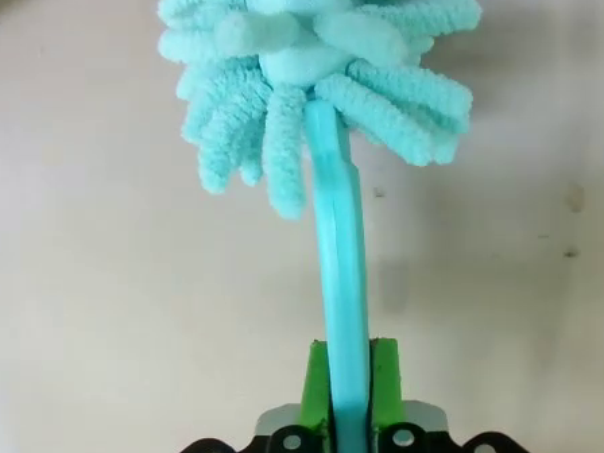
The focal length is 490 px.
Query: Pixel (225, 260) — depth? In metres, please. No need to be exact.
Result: 0.23 metres
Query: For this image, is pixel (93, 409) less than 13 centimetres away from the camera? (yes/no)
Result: no
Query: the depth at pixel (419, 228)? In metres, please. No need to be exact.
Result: 0.19 metres
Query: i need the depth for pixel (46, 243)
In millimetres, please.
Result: 273 millimetres
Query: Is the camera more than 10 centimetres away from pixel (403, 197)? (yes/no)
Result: yes
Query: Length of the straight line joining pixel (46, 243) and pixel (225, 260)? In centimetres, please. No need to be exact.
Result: 13 centimetres
